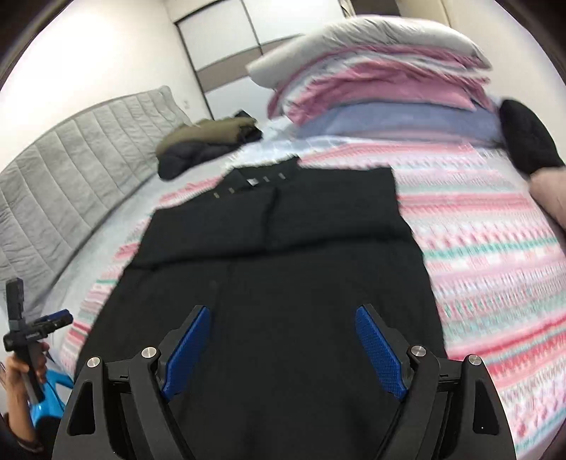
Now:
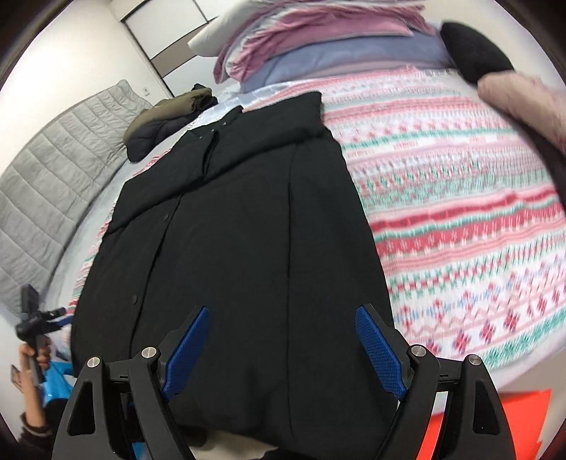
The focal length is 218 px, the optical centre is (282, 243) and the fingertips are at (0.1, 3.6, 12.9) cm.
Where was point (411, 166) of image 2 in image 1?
[482, 290]
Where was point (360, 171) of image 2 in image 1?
[439, 290]
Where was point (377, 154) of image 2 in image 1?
[453, 269]
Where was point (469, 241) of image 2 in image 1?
[512, 371]
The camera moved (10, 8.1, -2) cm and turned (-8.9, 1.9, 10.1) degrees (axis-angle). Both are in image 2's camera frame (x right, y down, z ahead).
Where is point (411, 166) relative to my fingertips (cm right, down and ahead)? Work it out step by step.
Same point in image 1: (482, 290)
Lens distortion: too large to triangulate
Estimated depth: about 22.4 cm
Right of the camera: about 16.2 cm
Down from the camera: about -9.6 cm
From the fingertips = (right, down, depth) - fingertips = (16.2, -9.6, 22.4) - (0.1, 3.6, 12.9) = (16.1, -13.2, 9.5) cm
If I closed now, would that point be between the fingertips? no
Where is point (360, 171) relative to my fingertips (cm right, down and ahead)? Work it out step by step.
Same point in image 1: (439, 290)
Lens distortion: too large to triangulate
Estimated depth: about 25.0 cm
Right of the camera: about 9.8 cm
Down from the camera: about -9.0 cm
From the fingertips = (right, down, depth) - fingertips = (9.8, -9.0, 25.0) - (0.1, 3.6, 12.9) = (9.7, -12.6, 12.1) cm
If I closed now, would that point be between the fingertips? no
